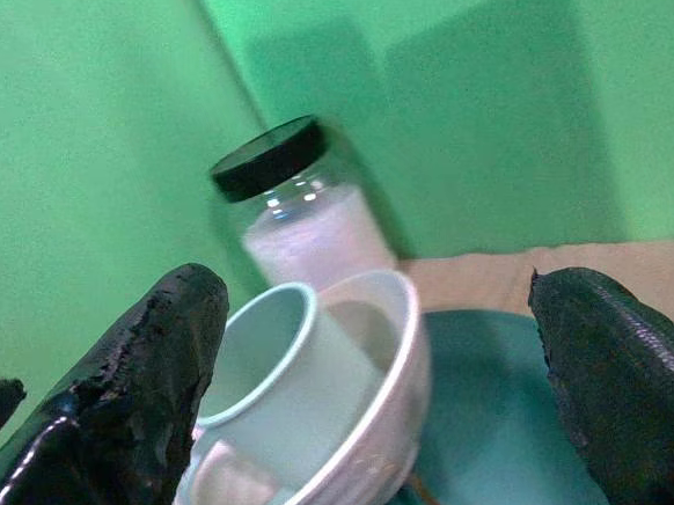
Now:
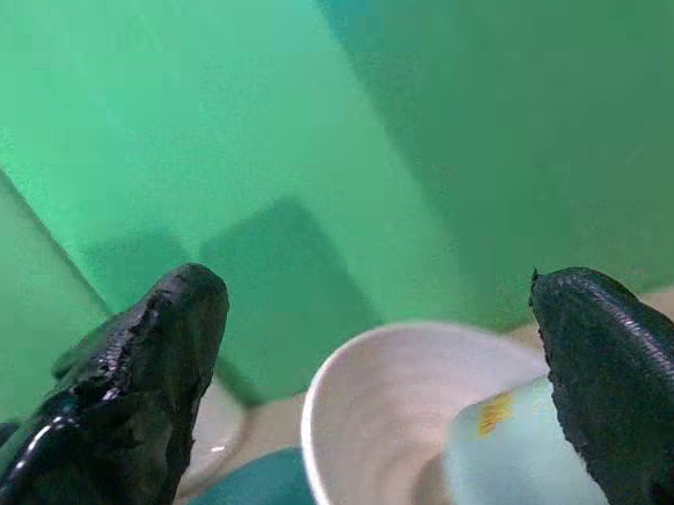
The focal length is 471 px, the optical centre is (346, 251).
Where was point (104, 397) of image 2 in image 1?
on the gripper
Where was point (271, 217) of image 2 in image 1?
[508, 7]
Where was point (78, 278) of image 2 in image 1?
[236, 79]
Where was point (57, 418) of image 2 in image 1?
on the gripper
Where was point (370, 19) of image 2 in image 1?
out of view
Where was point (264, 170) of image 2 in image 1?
out of view
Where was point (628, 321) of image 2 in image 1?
on the gripper
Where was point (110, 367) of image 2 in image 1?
on the gripper
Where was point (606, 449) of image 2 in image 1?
on the gripper
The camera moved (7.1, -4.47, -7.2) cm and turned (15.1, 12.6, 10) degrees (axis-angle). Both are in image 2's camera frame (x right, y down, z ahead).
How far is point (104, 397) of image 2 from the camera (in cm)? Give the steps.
In image 1: it moves with the camera, so can't triangulate
Depth by eye: about 6.0 cm
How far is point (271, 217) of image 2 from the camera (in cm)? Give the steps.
In image 1: (508, 7)
Lens distortion: small
With the camera's turn undone = (508, 7) rotated by (-15.1, -12.6, -10) degrees = (361, 142)
Parallax in x = 361 - 271 = 90 px
Pixels from centre = 361 - 346 = 15 px
Depth = (focal length * move right - pixels from centre * move ahead) / parallax = (471 * 7.1 - 15 * (-7.2)) / 90 = (3344.1 - (-108)) / 90 = 3452.1 / 90 = 38.4 cm
